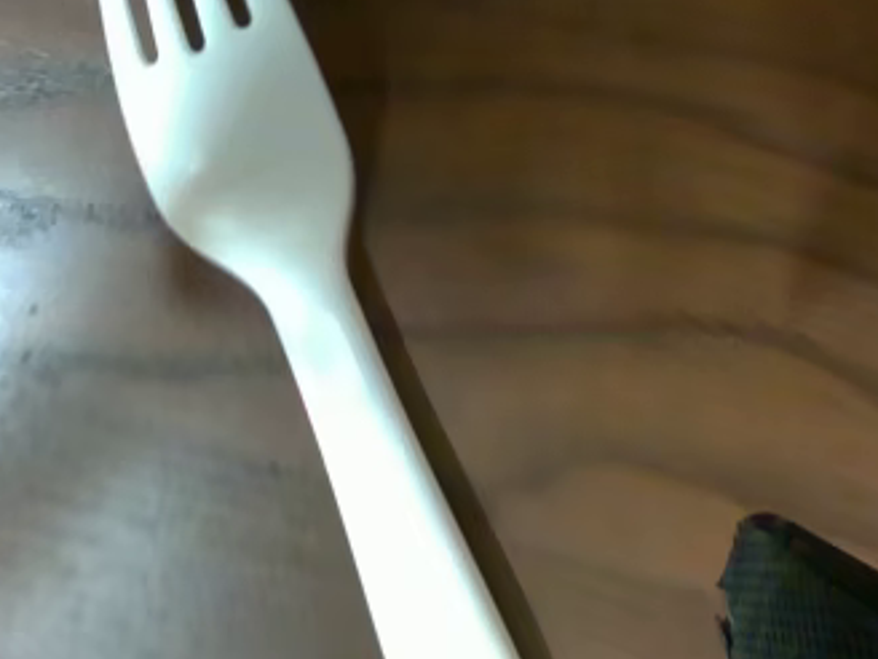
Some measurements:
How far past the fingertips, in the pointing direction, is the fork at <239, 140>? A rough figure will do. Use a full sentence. Counting only the direction the gripper points, the fork at <239, 140> is ahead of the jaw tips by 0.03 m.
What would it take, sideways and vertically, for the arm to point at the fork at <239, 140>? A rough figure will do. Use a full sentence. Pointing the fingers straight at the fork at <239, 140> calls for a shift of 0.01 m left and 0.04 m up.
